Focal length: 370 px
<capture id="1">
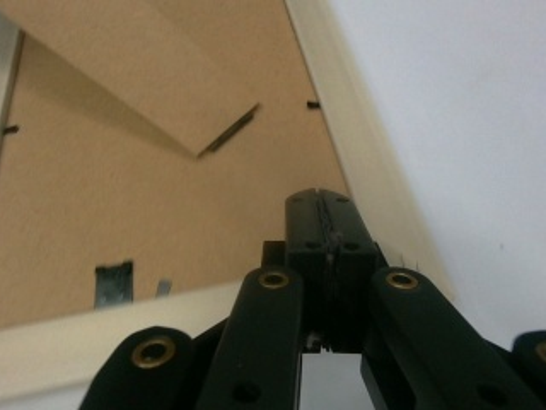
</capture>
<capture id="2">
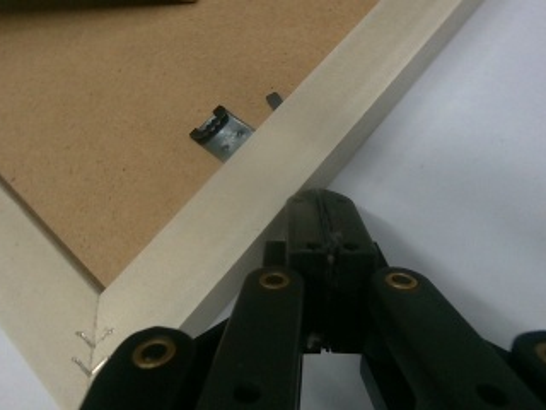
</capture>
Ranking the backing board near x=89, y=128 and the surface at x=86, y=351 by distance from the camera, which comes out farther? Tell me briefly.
The backing board near x=89, y=128.
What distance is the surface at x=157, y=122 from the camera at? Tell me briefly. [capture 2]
Maybe 16.2 cm.
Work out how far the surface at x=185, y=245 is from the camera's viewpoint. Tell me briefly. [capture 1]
Roughly 14.8 cm.
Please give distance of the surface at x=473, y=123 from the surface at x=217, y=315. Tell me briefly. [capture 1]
Close to 15.5 cm.
